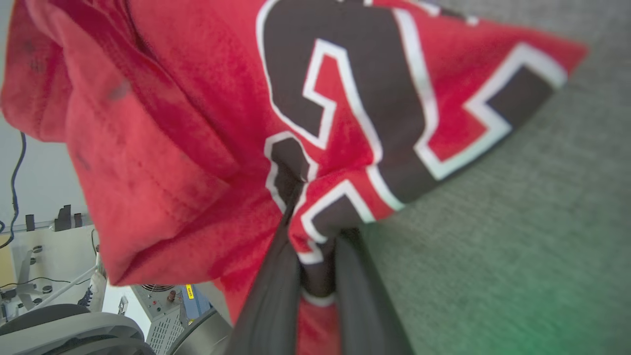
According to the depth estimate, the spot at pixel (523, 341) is six centimetres from the camera.
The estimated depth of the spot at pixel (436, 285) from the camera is seven centimetres.
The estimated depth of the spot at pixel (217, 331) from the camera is thirty-two centimetres.
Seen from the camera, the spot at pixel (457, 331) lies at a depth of seven centimetres.
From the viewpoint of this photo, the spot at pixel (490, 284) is six centimetres away.
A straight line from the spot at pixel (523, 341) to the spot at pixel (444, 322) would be two centimetres long.
